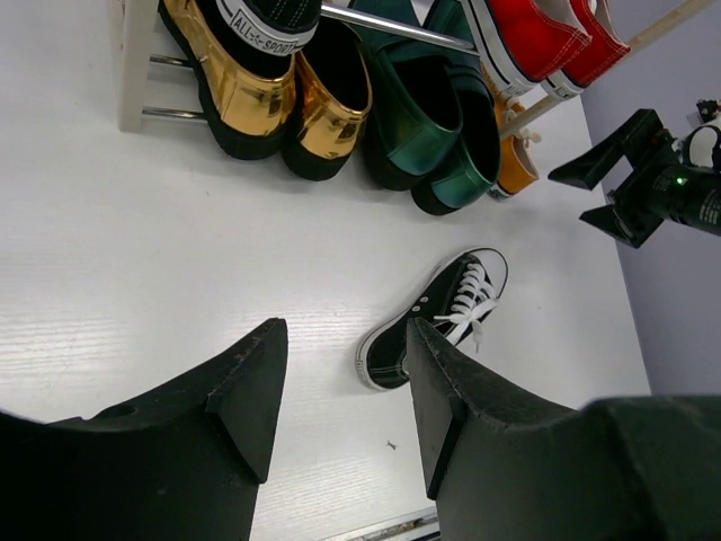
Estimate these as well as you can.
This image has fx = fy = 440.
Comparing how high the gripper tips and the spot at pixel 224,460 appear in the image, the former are higher.
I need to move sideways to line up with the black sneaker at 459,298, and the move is 109 millimetres to the right.
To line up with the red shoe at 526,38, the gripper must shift right.
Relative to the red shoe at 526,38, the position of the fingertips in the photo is lower.
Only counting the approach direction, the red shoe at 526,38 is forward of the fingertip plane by 310 millimetres.
